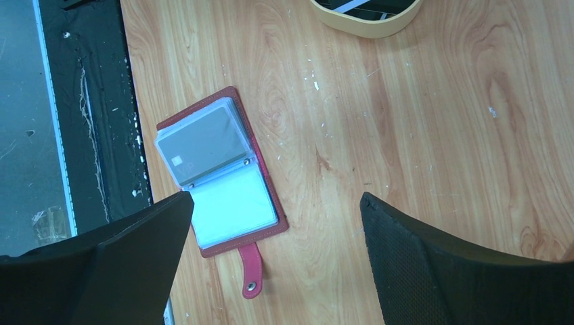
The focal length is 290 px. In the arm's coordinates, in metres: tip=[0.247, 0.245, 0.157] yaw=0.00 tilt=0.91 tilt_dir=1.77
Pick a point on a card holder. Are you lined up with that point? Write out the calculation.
Card holder: at (217, 170)
Going straight down, the gripper lands at: (313, 183)
Error right in the image ≈ -0.099 m
Error up in the image ≈ 0.012 m
Image right, in the arm's axes = (cos(yaw), sin(yaw)) = (cos(0.00), sin(0.00)) = (1.000, 0.000)
Image up, in the arm's axes = (-sin(yaw), cos(yaw)) = (0.000, 1.000)
Move = error right × image right + error up × image up = -0.099 × (1.000, 0.000) + 0.012 × (0.000, 1.000) = (-0.099, 0.012) m
New position = tip + move = (0.247, 0.245) + (-0.099, 0.012) = (0.148, 0.257) m
Length of the move = √((-0.099)² + 0.012²) = 0.100 m
Lined up (within 0.02 m)? 0.100 ≥ 0.02, so no
